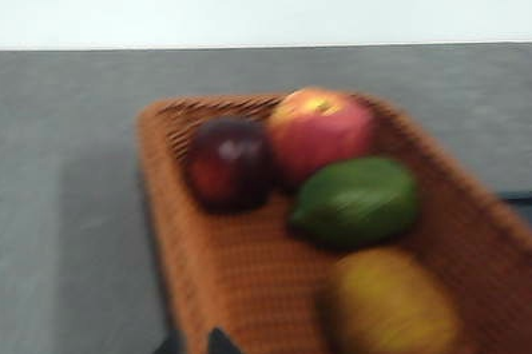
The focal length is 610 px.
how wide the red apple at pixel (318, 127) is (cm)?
~6.9 cm
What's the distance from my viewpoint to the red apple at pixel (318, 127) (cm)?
~39.6 cm
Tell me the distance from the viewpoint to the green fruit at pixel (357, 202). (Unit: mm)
~357 mm
